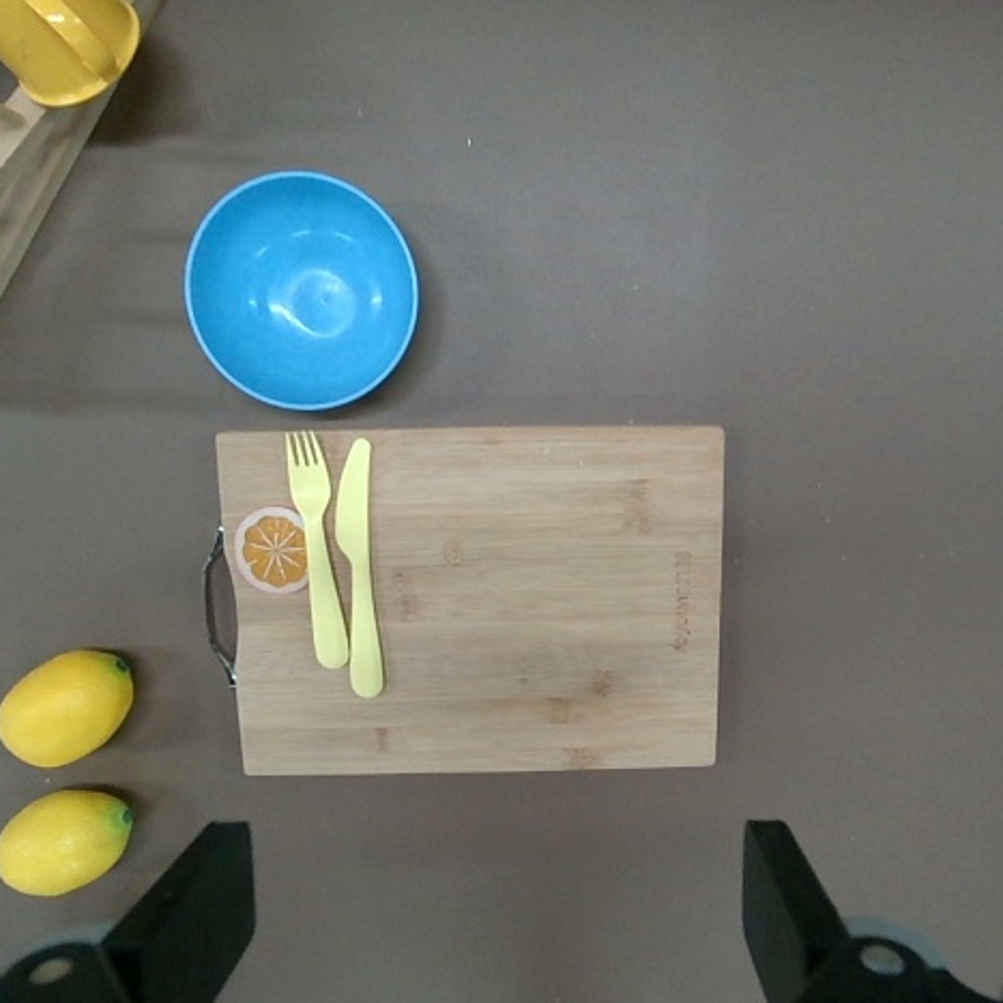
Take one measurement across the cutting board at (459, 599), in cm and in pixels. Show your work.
Real size: about 32.1 cm
Endpoints: (237, 603), (718, 596)
Size in the image = sqrt((718 - 237)^2 + (603 - 596)^2) = 481 px
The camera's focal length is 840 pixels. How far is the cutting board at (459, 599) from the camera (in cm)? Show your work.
Depth = focal length * real size / size in the image = 840 * 32.1 / 481 = 56.1 cm
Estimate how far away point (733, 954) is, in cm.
62.4
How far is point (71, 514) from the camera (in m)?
0.553
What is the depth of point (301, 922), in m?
0.609
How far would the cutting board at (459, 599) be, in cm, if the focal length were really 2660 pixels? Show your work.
Depth = focal length * real size / size in the image = 2660 * 32.1 / 481 = 177.5 cm
